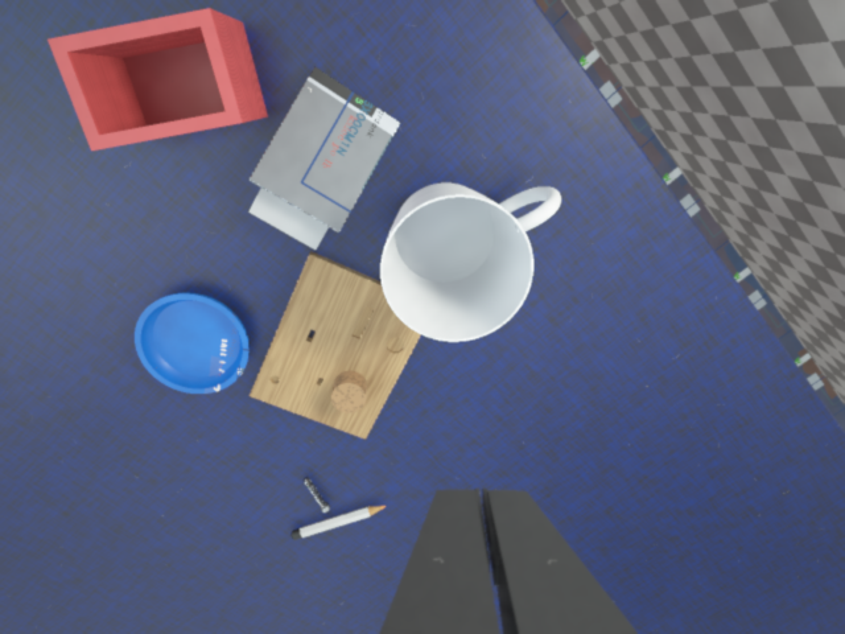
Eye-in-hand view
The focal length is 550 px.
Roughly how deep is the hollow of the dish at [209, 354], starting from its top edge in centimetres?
1 cm
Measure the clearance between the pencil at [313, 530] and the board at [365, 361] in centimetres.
8 cm
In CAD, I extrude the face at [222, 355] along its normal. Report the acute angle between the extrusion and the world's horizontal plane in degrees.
90 deg
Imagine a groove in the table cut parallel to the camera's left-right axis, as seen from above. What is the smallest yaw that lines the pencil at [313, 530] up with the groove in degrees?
19 deg
